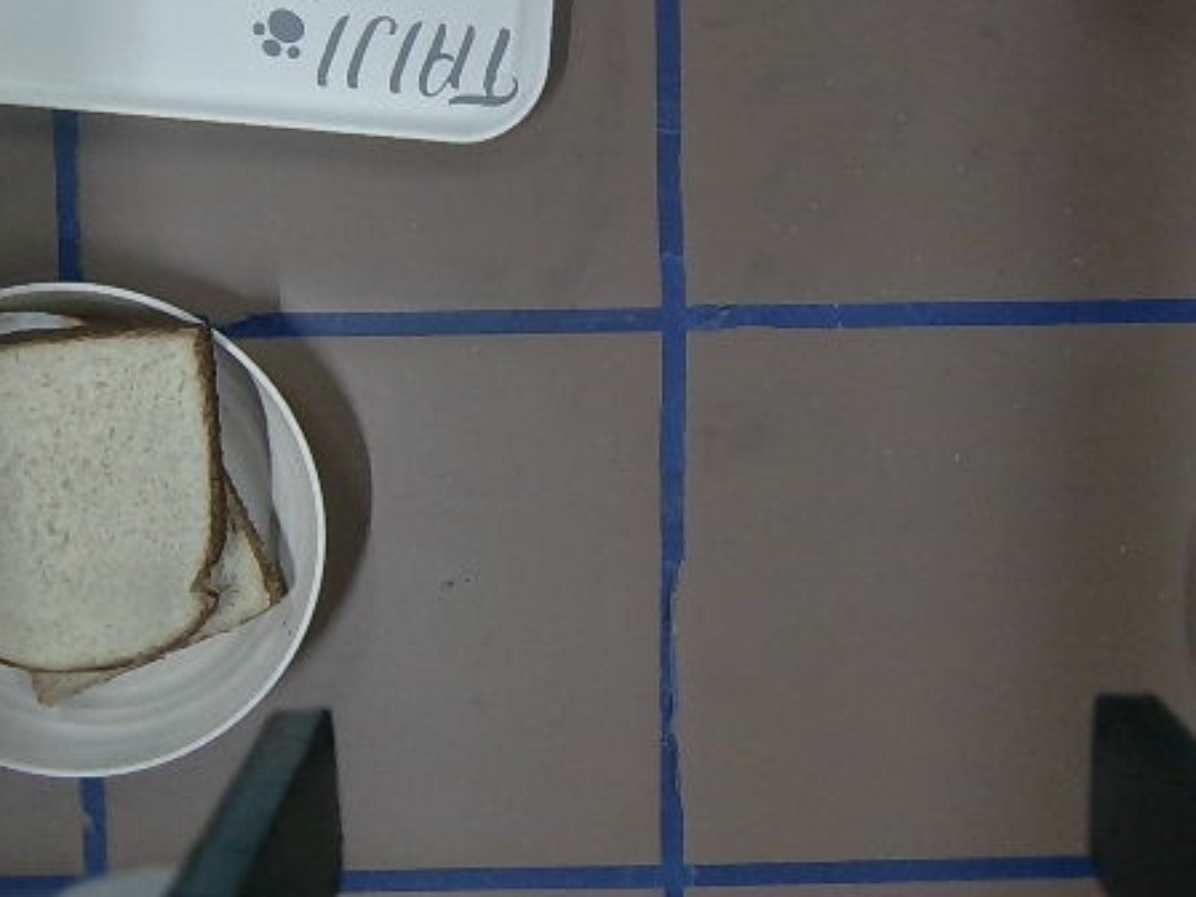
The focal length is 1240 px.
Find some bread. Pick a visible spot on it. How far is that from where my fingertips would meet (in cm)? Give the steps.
Where the fingertips would meet: pixel (705, 730), depth ~ 16.0 cm
Bread: pixel (70, 455), depth ~ 46.9 cm
Forward = object depth - fingertip depth = 46.9 - 16.0 = 30.9 cm
Right of the fingertips ~ -21.7 cm
Down from the fingertips ~ 0.7 cm
Distance = sqrt(forward**2 + right**2 + down**2) = sqrt(30.9**2 + (-21.7)**2 + 0.7**2) = 37.8 cm
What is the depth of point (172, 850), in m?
0.528
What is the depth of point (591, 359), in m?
0.511
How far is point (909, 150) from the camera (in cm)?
50.5
